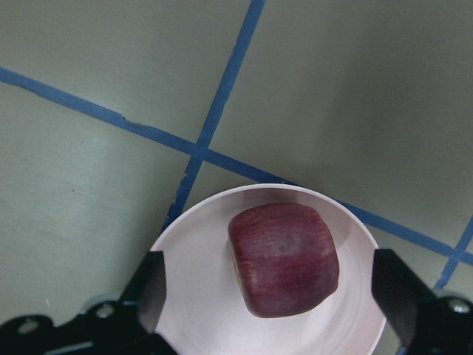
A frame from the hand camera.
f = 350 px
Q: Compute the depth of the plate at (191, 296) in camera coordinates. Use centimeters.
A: Around 27.9cm.
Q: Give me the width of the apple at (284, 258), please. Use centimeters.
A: About 6.2cm across.
